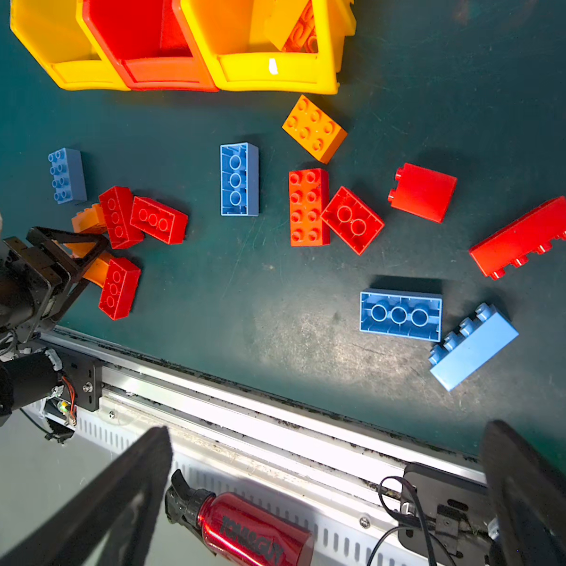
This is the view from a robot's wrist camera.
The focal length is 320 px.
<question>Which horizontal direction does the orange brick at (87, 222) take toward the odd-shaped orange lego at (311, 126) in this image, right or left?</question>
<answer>right</answer>
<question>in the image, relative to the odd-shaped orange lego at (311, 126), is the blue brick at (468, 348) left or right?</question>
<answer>right</answer>
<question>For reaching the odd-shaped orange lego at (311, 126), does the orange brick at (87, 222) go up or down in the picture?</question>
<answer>up</answer>
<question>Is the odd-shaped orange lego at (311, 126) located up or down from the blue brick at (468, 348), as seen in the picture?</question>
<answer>up</answer>
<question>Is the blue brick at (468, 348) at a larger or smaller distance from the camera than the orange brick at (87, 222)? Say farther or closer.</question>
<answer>closer</answer>
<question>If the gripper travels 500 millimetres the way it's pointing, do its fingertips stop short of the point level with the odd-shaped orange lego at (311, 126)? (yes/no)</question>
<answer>no</answer>
